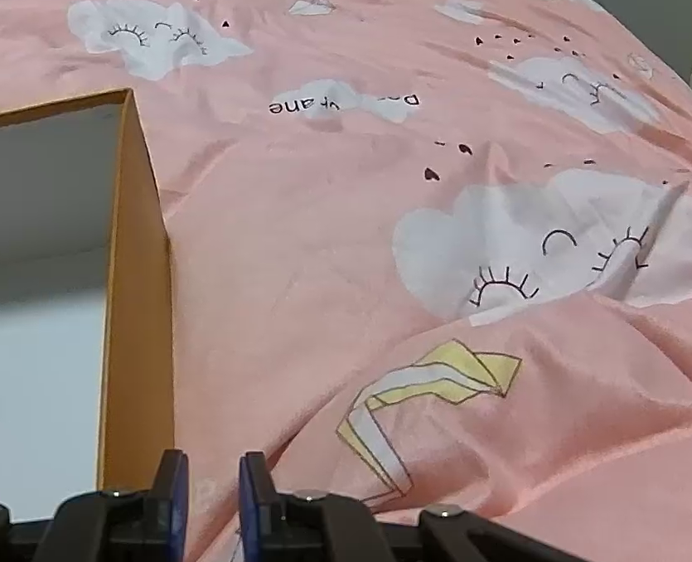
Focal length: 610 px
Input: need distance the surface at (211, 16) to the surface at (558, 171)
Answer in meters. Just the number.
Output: 0.592
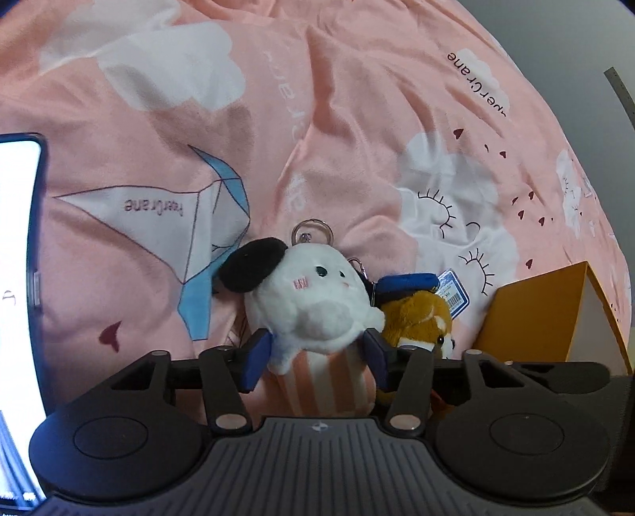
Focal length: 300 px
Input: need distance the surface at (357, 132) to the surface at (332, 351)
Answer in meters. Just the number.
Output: 0.183
